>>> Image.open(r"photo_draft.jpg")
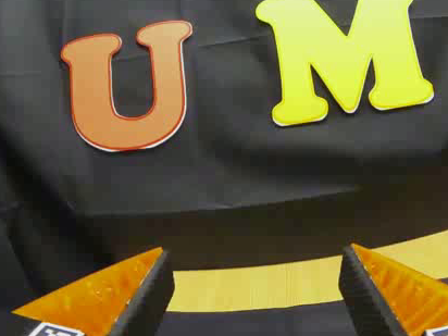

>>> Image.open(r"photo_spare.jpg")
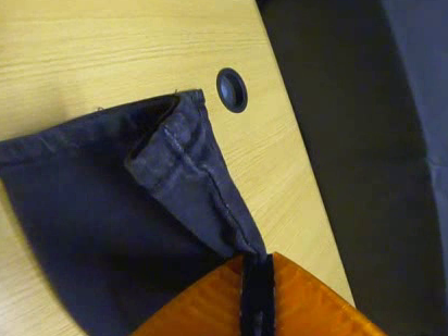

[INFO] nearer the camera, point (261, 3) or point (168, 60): Point (168, 60)
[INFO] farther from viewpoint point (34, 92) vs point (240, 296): Point (34, 92)
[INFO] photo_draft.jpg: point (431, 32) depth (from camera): 561 millimetres
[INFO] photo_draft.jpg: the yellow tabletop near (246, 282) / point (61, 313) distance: 601 millimetres
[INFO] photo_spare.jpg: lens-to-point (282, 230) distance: 405 millimetres
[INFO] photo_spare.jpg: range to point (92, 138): 198 millimetres
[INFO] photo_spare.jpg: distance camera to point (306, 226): 455 millimetres
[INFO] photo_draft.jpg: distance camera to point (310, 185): 655 millimetres
